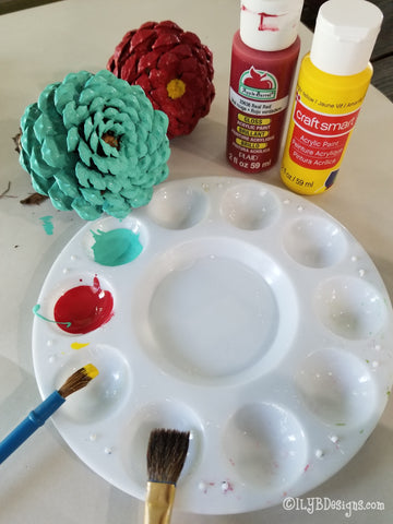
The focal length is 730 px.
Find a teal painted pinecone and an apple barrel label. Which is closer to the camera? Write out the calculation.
Teal painted pinecone: pixel (94, 145), depth ≈ 33.4 cm
Apple barrel label: pixel (254, 119), depth ≈ 37.6 cm
Compare the depths: 33.4 < 37.6
Closer: teal painted pinecone
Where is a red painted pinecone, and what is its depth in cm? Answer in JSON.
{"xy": [168, 71], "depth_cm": 38.2}
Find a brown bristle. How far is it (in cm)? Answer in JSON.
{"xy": [166, 454], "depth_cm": 30.5}
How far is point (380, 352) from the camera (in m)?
0.33
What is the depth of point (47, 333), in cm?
34.0
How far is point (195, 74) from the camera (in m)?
0.39
